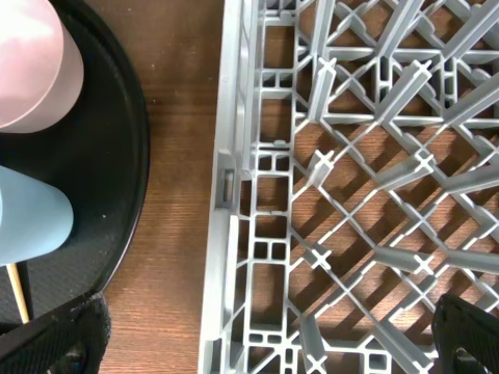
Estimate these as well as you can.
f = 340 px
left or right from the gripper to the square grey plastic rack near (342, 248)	Right
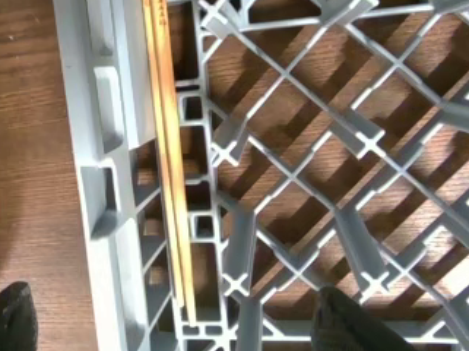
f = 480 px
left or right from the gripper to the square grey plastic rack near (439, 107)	Right
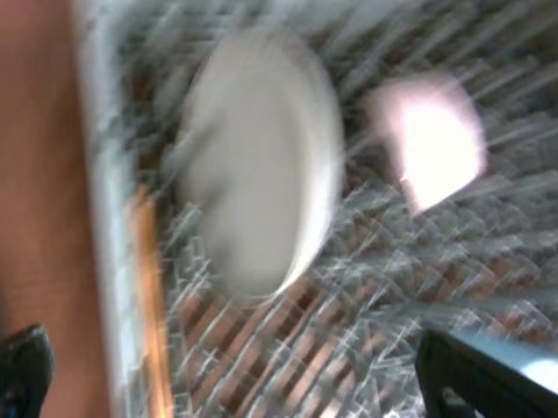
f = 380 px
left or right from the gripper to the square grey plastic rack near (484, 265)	Right
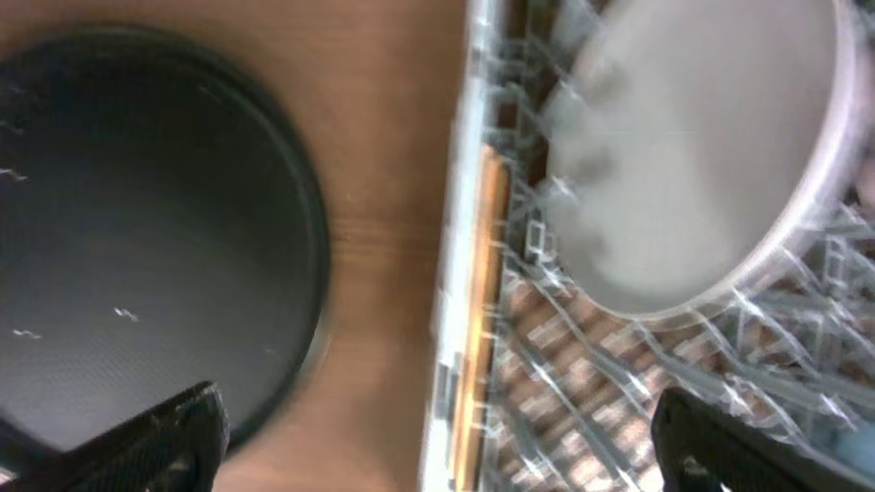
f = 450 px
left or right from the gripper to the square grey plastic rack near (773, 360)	Right
